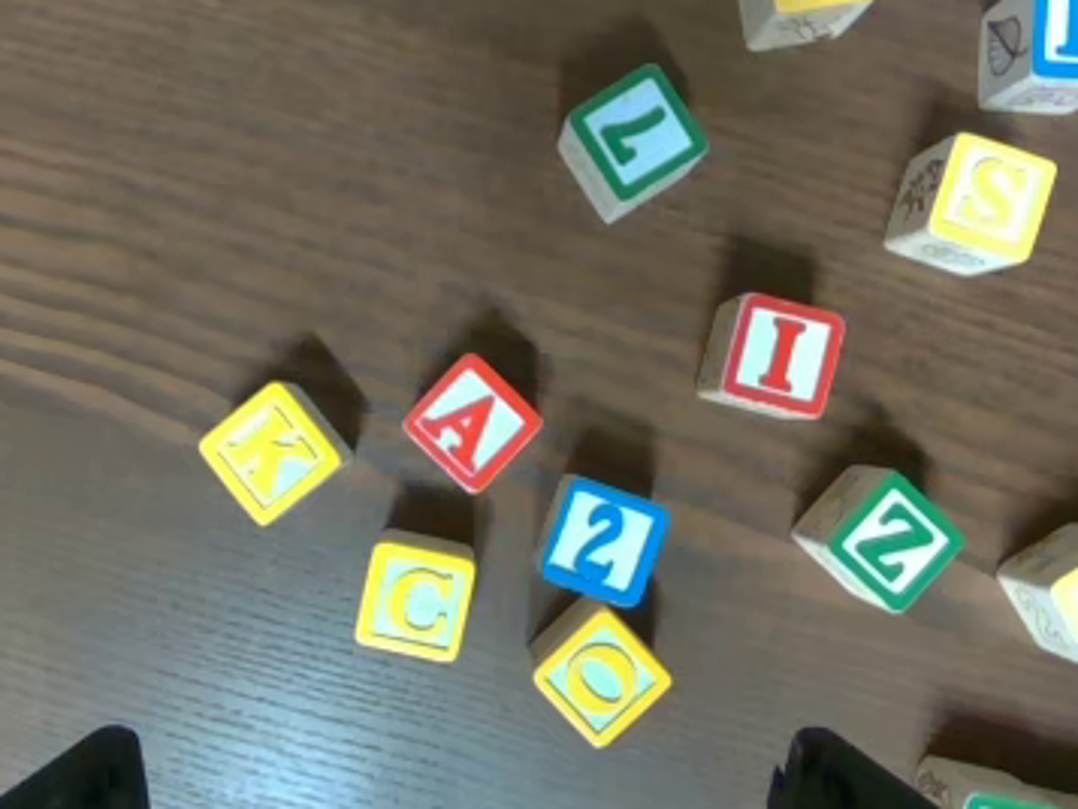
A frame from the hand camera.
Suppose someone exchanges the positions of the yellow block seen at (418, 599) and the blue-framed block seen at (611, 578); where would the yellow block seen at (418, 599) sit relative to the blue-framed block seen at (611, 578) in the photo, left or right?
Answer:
right
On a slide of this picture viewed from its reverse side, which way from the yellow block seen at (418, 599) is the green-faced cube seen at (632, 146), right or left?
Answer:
left
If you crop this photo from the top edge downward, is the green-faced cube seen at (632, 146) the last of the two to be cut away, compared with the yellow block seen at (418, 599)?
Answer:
no
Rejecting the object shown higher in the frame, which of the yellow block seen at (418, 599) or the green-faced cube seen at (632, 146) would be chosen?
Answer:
the yellow block
